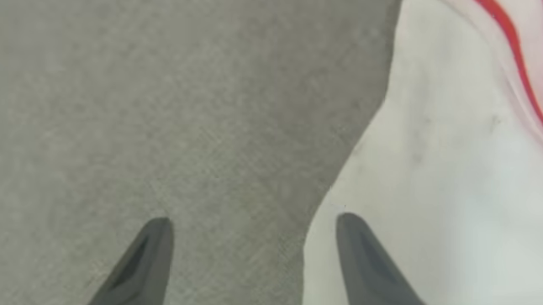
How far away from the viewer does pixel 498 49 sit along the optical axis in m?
0.135

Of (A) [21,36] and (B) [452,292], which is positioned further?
(A) [21,36]

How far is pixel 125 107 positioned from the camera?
0.180 meters

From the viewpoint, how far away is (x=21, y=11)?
0.673 ft

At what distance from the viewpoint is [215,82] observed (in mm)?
172

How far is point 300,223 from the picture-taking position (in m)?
0.156

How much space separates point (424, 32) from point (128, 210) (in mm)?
134

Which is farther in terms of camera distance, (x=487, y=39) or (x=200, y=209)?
(x=200, y=209)

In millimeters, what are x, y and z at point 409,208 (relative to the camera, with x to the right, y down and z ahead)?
(49, 20, 144)

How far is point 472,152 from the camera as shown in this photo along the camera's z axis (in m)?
0.136

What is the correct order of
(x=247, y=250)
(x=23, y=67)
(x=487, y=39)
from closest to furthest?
(x=487, y=39) → (x=247, y=250) → (x=23, y=67)

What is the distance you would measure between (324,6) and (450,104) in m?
0.063

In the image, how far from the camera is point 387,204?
5.79 inches

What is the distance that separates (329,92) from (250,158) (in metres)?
0.040

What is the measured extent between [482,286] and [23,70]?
0.218 meters

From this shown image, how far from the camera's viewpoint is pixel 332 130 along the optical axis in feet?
0.521

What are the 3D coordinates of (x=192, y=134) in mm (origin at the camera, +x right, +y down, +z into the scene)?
(-32, -7, 171)

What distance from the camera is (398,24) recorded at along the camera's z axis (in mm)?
158

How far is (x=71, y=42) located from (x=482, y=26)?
170 millimetres

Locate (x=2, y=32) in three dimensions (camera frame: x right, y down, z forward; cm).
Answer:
(-13.2, -5.9, 20.6)

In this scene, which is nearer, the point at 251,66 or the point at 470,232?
the point at 470,232

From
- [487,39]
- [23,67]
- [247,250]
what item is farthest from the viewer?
[23,67]
